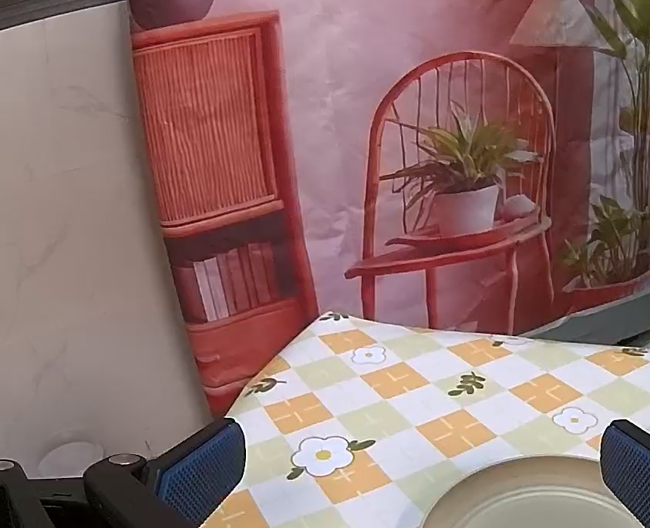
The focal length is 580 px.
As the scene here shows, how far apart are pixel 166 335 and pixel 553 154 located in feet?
2.891

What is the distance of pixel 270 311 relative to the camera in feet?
3.062

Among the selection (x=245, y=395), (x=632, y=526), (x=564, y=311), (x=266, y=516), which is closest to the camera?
(x=632, y=526)

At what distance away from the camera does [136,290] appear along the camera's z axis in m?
1.149

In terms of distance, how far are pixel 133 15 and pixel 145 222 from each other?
47.7cm

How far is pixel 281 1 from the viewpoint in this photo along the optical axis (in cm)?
78.5

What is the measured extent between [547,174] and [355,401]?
71.9cm

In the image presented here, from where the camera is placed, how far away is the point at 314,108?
86.0 centimetres

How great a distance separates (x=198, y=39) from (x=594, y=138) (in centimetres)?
81.2

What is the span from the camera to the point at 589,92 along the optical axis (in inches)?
41.24

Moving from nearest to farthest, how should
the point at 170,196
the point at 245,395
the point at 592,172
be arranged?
the point at 245,395
the point at 170,196
the point at 592,172

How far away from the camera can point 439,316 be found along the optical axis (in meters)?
1.078

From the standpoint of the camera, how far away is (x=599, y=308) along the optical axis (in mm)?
1251

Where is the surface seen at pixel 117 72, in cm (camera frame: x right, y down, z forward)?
(-40.5, -36.1, 101.0)

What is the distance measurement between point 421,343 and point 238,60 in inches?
18.61

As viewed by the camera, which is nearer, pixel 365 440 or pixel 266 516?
pixel 266 516

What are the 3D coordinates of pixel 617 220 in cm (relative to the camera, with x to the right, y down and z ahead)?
(65.8, -10.4, 118.6)

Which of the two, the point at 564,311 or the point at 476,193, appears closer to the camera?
the point at 476,193

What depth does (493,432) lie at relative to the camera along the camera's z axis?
0.497 metres

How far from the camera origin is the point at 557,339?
1222 mm

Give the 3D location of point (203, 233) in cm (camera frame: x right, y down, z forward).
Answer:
(-18.2, -4.7, 85.3)

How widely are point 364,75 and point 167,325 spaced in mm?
660

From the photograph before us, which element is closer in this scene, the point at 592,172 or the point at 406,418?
the point at 406,418
